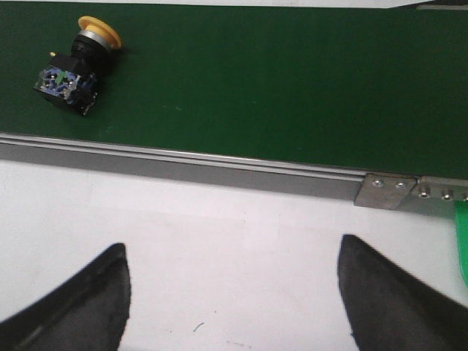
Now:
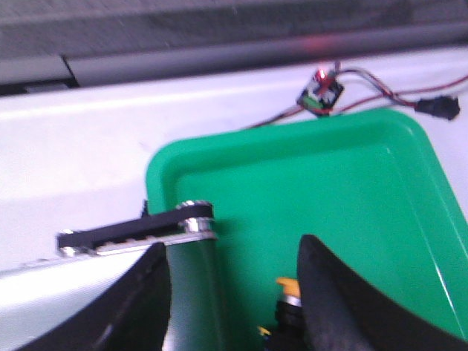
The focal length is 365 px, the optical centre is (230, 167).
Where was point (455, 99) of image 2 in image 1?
out of view
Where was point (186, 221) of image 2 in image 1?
out of view
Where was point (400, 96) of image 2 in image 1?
out of view
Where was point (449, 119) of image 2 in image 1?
out of view
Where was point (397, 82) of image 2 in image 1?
out of view
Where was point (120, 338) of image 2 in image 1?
on the gripper
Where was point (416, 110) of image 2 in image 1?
out of view
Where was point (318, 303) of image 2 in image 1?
on the gripper
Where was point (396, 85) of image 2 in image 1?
out of view
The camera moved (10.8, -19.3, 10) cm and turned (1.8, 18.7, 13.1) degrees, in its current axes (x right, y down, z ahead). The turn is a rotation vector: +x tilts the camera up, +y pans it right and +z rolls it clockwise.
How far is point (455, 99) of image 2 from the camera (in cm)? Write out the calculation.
In image 1: out of view, so can't triangulate
Depth ≈ 37.9 cm
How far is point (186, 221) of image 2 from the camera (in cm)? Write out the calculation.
In image 1: out of view, so can't triangulate
Depth ≈ 25.2 cm
